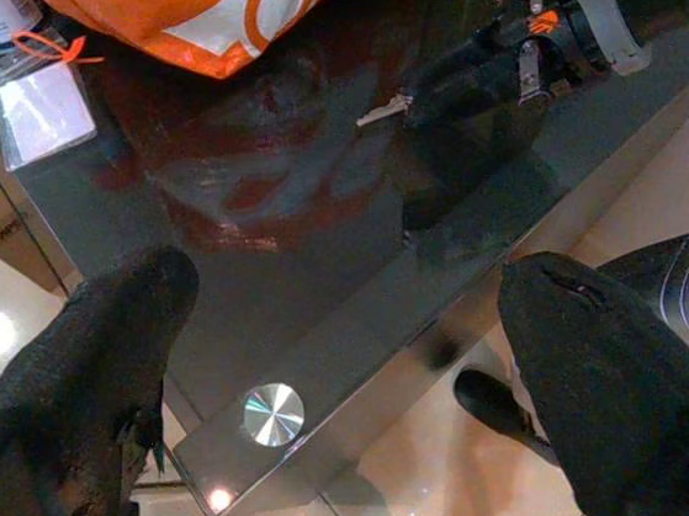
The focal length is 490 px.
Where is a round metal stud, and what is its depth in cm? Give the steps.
Pixel: (273, 414)
Edge pixels: (272, 383), (272, 447)
Size in the image = 447 − 383 = 64 px
True size ≈ 2.7 cm
Depth = focal length × true size / size in the image = 490 × 2.7 / 64 = 20.7 cm
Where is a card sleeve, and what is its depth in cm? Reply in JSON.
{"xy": [42, 117], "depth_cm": 31.4}
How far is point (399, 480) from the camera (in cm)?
70.1
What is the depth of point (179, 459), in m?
0.21
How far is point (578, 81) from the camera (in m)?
0.22
